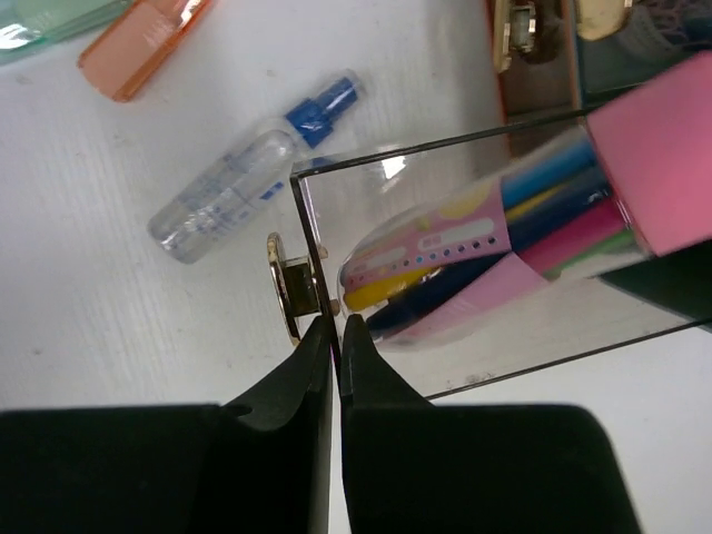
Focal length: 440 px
To get to the pink eraser located at (656, 156), what vertical direction in the photo does the gold knob located at (280, 287) need to move in?
Up
which way sideways does the gold knob located at (280, 287) need to go in the picture to line up with the gripper?
Right
The gold knob located at (280, 287) is the target. Which way does the pink eraser located at (656, 156) have to move in the image to reach it, right or left?
Left
Looking at the gold knob located at (280, 287), would the pink eraser located at (656, 156) have to come closer to the camera or go farther from it to end up there?
Farther
